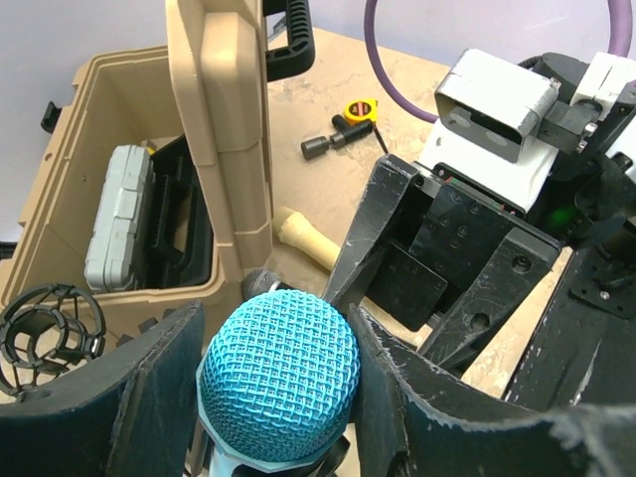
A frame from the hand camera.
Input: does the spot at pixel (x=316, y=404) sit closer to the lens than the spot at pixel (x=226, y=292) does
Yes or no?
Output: yes
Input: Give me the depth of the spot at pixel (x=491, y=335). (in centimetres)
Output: about 19.5 cm
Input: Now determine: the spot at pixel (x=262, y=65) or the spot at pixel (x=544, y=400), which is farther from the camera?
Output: the spot at pixel (x=544, y=400)
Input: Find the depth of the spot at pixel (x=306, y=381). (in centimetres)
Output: about 10.6 cm
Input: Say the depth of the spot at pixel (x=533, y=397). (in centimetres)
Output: about 47.9 cm
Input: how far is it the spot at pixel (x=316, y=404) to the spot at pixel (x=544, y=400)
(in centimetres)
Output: about 46.7 cm
